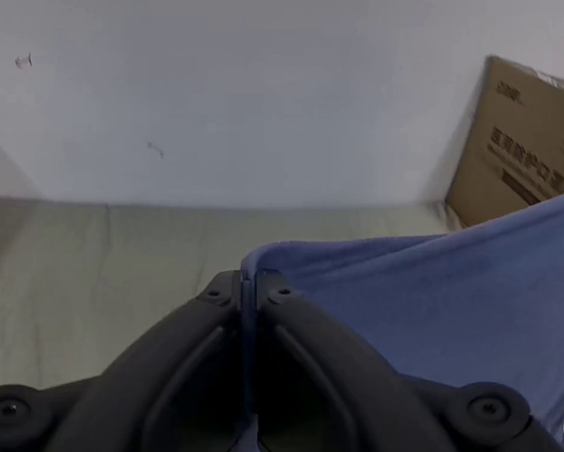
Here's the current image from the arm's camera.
### Give me the range from the camera to pixel (100, 300). In cm, please. Just the number.
62

### Is it pixel (88, 187) or pixel (85, 313) that's closer to the camera?
pixel (85, 313)

### Depth of pixel (54, 217) from the viewer in cm? Just the number.
77

### Can you tell if pixel (360, 69) is more than 170 cm away from the camera? Return a boolean.
false

### i need the depth for pixel (494, 68)
In cm, please. Just the number.
81

